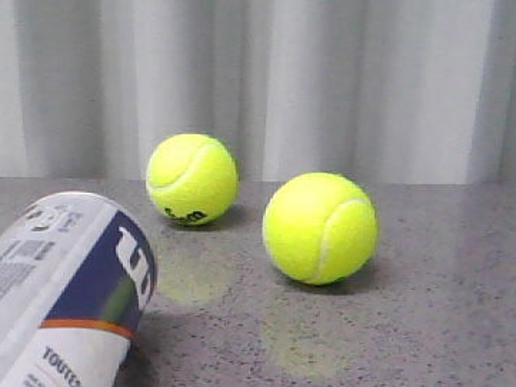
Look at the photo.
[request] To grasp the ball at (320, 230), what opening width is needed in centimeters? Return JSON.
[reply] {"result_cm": 6.5}
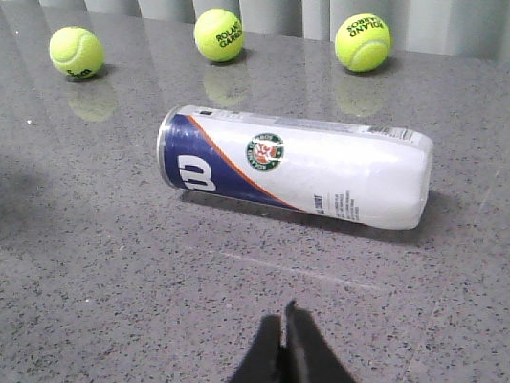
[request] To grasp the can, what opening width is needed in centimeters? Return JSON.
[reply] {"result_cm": 6.9}
